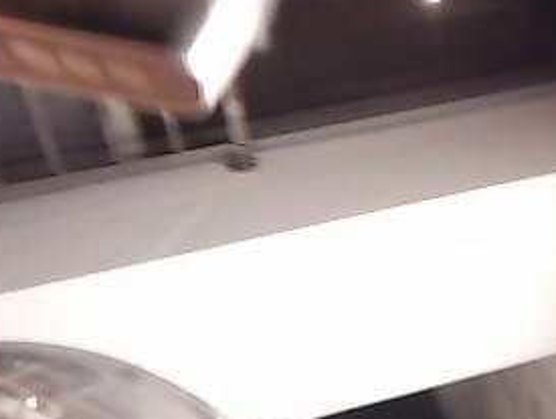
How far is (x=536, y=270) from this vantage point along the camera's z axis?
3286mm

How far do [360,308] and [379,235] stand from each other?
0.302 meters

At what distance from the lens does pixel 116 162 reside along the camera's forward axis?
337.4 centimetres

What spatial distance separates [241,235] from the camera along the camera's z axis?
3.058 meters

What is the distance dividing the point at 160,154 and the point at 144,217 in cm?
28.8

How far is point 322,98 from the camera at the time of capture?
347.5 centimetres

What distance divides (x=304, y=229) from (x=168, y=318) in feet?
1.772

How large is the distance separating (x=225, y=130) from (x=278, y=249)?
53.6 cm

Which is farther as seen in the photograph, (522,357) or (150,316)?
(522,357)

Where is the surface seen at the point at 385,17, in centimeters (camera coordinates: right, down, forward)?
(38.6, -68.7, 336.5)

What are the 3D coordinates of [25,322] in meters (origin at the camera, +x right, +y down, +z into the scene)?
(-0.782, 0.362, 3.052)

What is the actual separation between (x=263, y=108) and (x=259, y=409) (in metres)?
1.106

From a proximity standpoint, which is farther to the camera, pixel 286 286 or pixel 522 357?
pixel 522 357

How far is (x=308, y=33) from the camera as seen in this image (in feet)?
10.977

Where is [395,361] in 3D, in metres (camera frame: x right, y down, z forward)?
(0.432, 0.567, 3.402)

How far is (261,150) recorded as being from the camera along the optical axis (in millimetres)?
3411

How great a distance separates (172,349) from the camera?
3195mm

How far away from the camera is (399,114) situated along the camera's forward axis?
346.5 centimetres

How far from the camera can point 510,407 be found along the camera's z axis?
4784 millimetres

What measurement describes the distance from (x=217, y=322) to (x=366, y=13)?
1.212 meters
